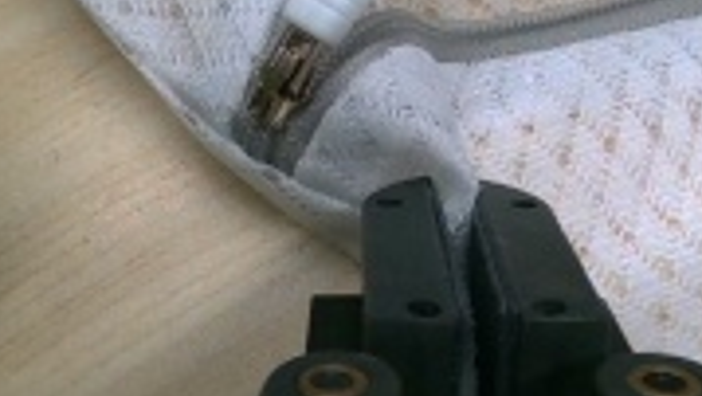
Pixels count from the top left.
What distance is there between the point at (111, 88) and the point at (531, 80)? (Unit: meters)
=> 0.057 m.
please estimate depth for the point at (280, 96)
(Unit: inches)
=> 4.1 in.
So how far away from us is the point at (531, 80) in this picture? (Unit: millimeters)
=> 112 mm.
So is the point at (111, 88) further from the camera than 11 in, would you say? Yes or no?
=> No.
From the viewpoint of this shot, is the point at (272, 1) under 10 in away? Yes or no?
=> Yes.
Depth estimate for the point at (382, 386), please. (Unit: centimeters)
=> 7.1 cm.
